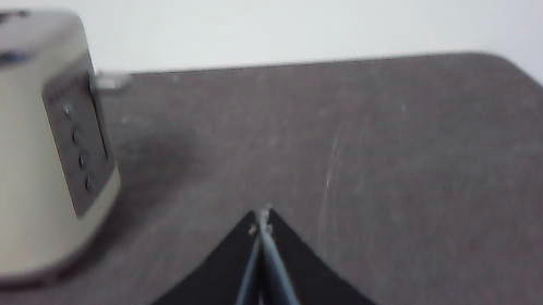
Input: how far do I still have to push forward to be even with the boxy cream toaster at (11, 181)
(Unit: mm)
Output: 183
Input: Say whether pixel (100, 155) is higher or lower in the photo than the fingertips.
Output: higher
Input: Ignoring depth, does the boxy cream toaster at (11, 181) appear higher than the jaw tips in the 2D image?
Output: yes
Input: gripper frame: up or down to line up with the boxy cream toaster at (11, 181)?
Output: down
